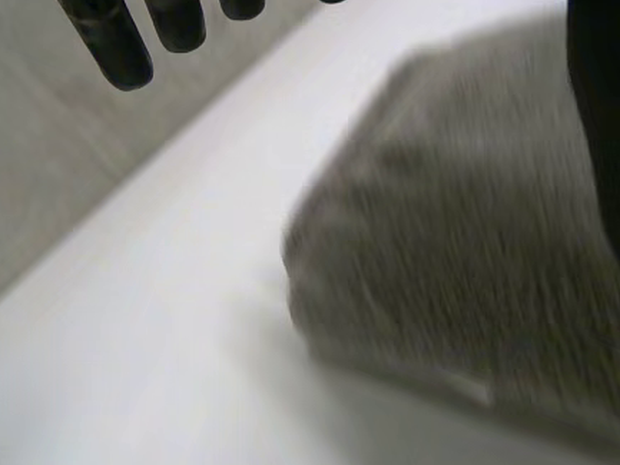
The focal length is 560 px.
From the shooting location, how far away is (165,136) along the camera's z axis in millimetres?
681

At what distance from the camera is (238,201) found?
0.41m

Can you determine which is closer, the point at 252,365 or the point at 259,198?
the point at 252,365

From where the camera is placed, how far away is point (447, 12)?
44.7 cm

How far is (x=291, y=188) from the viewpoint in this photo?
1.239 feet

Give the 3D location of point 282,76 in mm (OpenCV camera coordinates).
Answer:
(-29, -168, 601)

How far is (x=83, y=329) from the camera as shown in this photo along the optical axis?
0.42 metres

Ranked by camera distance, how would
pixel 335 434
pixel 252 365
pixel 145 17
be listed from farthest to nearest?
pixel 145 17, pixel 252 365, pixel 335 434

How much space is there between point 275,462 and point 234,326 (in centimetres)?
9.3

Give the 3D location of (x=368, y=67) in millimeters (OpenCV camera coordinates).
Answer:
(49, -137, 459)

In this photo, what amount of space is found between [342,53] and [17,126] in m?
0.35

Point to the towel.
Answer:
(520, 251)

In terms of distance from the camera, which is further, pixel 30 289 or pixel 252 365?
pixel 30 289

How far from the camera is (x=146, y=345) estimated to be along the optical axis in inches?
13.42

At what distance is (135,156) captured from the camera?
66.8 cm

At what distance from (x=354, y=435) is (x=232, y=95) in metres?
0.53

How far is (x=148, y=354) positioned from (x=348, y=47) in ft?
1.13

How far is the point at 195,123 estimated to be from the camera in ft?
2.23
